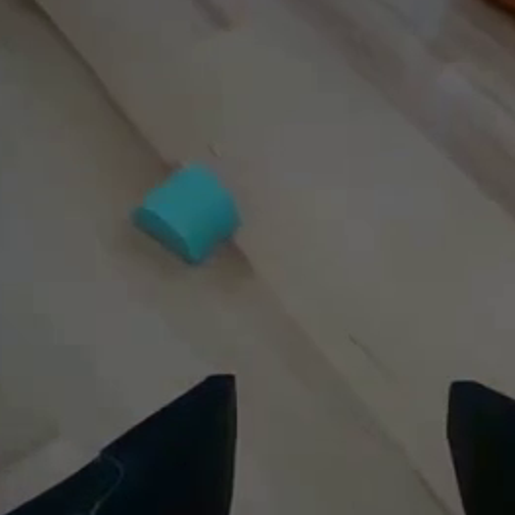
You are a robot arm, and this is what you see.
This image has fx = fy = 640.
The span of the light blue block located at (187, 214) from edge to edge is 1.3 inches.
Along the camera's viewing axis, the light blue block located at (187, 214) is 9.9 inches out.
